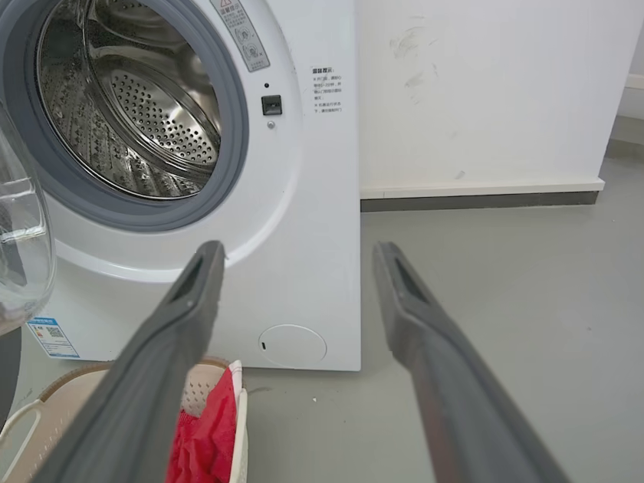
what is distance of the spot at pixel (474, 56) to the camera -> 919 millimetres
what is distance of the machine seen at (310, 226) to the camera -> 497 millimetres
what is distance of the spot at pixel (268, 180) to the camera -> 483 millimetres
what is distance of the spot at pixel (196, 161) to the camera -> 867 millimetres
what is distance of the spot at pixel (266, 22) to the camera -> 378 millimetres
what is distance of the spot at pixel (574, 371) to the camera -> 685 millimetres
